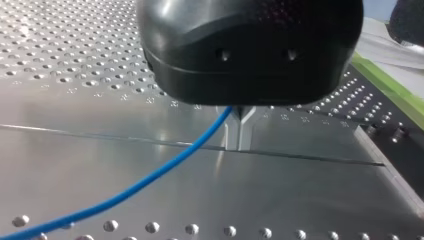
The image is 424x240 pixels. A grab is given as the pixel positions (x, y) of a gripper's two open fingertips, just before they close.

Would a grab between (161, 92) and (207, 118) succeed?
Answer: No

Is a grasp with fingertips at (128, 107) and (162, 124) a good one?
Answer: No

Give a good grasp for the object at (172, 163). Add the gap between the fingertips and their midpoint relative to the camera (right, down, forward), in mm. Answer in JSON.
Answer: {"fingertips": [[196, 129], [221, 142]], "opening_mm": 22, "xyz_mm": [-5, 5, 222]}

